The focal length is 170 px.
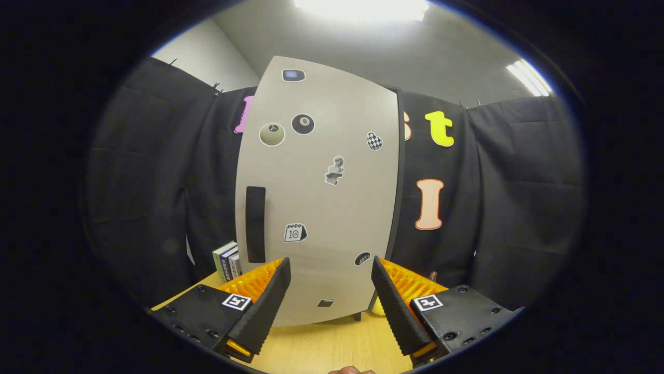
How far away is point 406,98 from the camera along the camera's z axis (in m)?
0.833

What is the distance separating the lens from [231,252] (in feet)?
1.768

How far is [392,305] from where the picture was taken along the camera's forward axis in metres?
0.084

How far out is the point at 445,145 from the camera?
2.665 ft

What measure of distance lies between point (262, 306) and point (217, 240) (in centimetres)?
89.2

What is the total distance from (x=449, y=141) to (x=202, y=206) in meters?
1.472

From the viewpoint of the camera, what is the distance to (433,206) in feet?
2.685

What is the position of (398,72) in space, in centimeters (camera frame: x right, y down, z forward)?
(69.2, -155.6, 134.4)

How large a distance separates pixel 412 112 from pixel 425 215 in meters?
0.684

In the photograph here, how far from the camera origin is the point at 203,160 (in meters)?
0.711

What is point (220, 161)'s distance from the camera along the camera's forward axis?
0.733 m

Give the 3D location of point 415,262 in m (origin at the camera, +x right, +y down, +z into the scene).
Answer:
(0.448, 0.449, 0.823)

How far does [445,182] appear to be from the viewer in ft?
2.665

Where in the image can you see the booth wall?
(498,208)

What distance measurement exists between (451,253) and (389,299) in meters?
0.993

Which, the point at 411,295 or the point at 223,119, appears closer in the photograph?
the point at 411,295

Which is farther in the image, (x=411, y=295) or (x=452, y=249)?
(x=452, y=249)

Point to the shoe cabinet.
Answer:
[321, 192]

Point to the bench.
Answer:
(316, 348)
